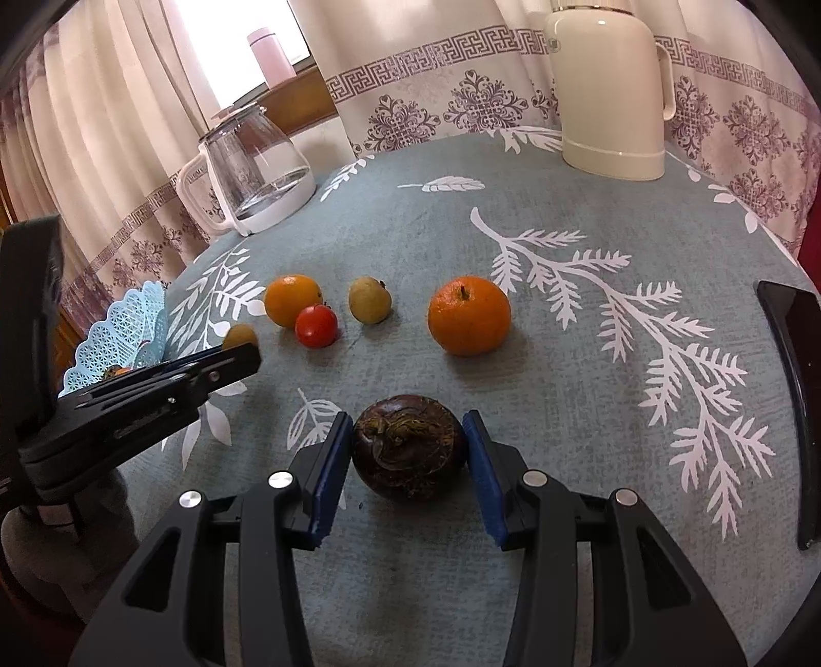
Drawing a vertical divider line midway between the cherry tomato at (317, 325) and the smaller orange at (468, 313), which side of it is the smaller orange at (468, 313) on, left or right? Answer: right
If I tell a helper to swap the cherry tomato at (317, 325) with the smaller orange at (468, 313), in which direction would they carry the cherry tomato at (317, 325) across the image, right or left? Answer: right
